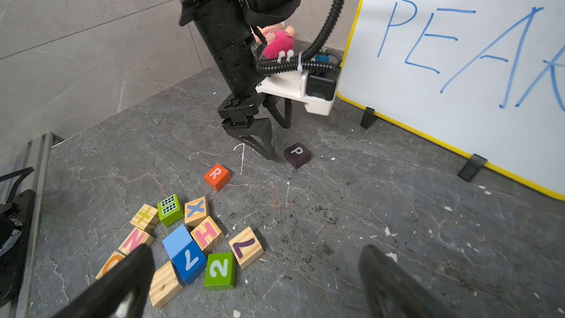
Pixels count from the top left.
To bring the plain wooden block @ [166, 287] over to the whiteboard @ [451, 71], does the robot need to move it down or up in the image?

Up

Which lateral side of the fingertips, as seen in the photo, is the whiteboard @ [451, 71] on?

Right

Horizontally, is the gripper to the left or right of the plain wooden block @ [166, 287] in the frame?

Right

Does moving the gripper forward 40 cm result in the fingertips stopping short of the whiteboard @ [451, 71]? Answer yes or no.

No

